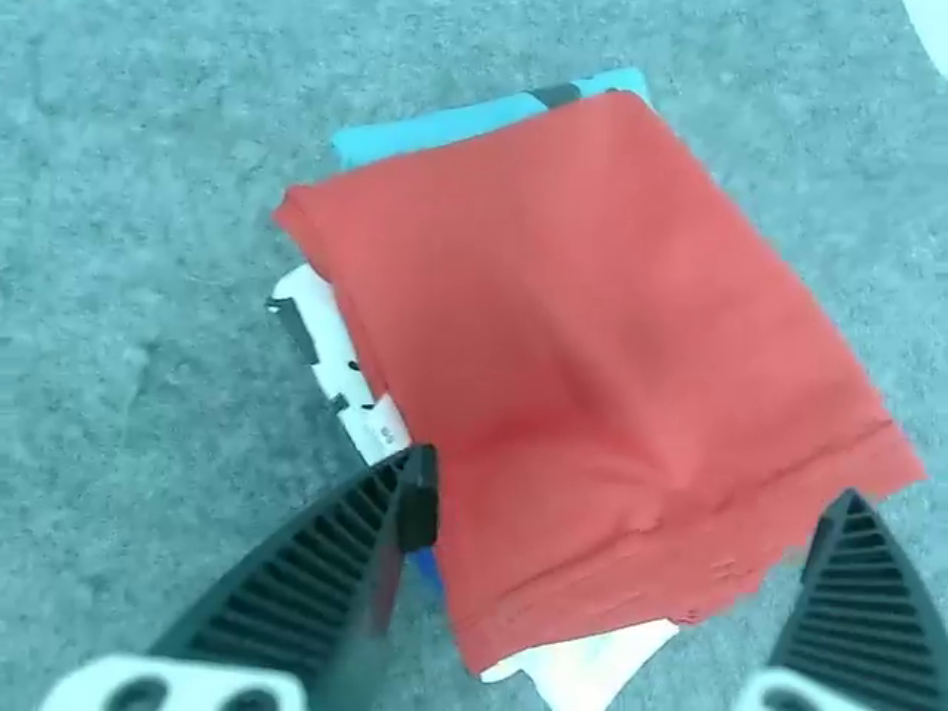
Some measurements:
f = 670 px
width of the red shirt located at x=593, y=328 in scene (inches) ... 5.3
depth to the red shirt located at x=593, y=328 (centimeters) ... 20.9
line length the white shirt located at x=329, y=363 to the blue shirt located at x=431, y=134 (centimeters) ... 11.0
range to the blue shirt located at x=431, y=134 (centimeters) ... 26.7
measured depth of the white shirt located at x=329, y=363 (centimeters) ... 21.3
